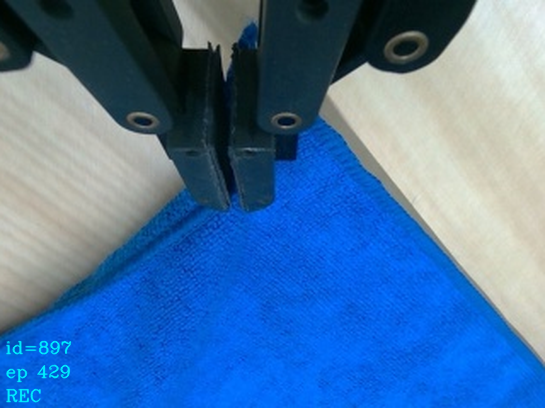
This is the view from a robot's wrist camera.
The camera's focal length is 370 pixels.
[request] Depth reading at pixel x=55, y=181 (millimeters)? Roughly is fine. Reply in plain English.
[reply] Estimated at 130 mm.
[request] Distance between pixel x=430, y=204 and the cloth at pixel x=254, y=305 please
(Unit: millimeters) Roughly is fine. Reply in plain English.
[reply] Best guess: 81 mm.
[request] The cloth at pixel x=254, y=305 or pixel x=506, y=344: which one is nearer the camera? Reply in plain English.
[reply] The cloth at pixel x=254, y=305 sits closer.
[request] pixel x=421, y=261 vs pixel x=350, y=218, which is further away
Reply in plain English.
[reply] Pixel x=421, y=261 lies farther out.
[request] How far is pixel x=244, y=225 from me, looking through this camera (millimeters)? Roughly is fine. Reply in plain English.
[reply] Pixel x=244, y=225 sits about 125 mm away.
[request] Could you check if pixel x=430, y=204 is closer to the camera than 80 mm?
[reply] No.
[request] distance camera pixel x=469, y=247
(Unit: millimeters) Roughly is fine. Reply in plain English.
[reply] 157 mm.
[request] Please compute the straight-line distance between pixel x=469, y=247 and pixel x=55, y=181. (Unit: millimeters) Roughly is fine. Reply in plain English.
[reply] Around 165 mm.
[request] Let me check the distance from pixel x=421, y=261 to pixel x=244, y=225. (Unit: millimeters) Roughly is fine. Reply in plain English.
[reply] About 75 mm apart.
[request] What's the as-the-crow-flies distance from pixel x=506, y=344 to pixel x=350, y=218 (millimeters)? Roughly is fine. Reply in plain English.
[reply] Around 123 mm, point to point.
